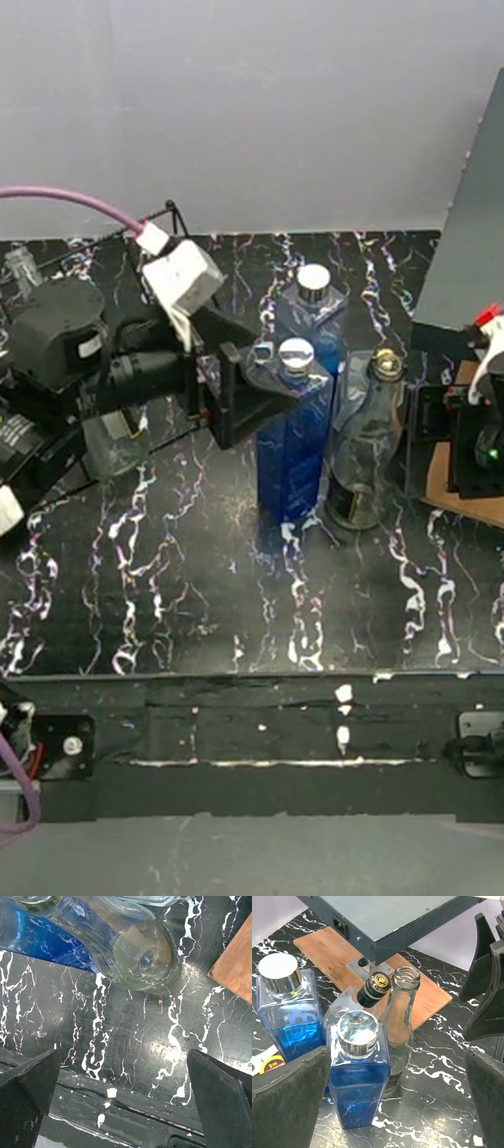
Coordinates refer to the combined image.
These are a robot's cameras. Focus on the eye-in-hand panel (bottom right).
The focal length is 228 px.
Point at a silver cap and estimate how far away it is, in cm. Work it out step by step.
Location: (358, 1031)
Edge pixels: (357, 1010), (357, 1058)
Apparent span = 1058 − 1010 = 48 px
Real span ≈ 4.1 cm
Depth = focal length × real span / apparent span = 228 × 4.1 / 48 = 19.5 cm
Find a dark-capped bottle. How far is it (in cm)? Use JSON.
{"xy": [372, 987], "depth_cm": 27.0}
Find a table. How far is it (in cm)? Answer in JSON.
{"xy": [435, 1074], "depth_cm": 51.1}
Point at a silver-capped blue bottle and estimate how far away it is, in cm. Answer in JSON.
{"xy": [358, 1077], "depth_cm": 21.3}
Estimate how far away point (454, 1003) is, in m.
0.639
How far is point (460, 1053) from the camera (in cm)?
55.2
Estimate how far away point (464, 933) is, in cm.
66.8
